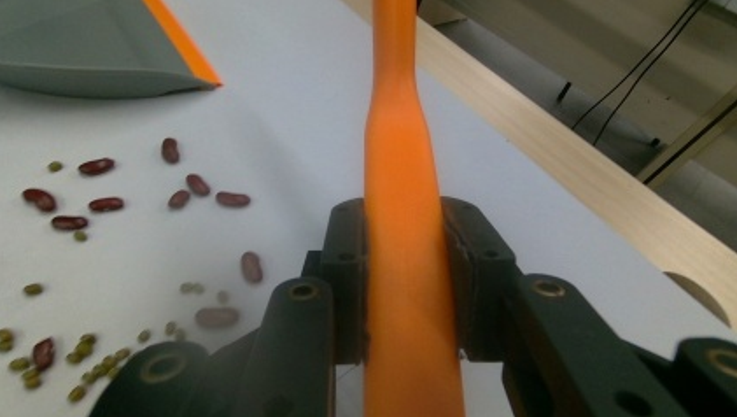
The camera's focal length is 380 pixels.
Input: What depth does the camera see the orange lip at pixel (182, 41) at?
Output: I'd estimate 27 cm.
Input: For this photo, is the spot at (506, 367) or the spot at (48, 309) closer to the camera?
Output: The spot at (506, 367) is in front.
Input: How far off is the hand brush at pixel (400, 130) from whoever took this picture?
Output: About 9 cm.
